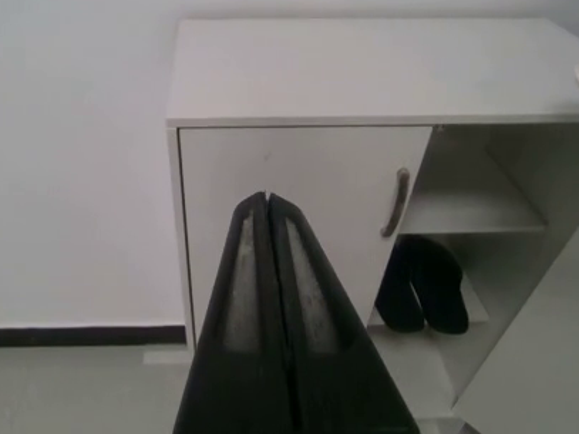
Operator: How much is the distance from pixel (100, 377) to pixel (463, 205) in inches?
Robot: It's about 32.9 in.
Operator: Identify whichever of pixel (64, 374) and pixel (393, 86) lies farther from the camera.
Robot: It's pixel (64, 374).
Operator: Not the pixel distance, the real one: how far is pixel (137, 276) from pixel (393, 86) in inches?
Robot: About 26.0 in.
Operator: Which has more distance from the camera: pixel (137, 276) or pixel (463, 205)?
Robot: It would be pixel (137, 276).
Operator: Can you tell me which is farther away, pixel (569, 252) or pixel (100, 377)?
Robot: Pixel (100, 377) is further.
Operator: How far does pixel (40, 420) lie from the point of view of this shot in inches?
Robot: Approximately 36.4 in.
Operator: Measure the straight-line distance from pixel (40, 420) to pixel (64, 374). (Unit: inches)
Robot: The distance is about 4.2 in.
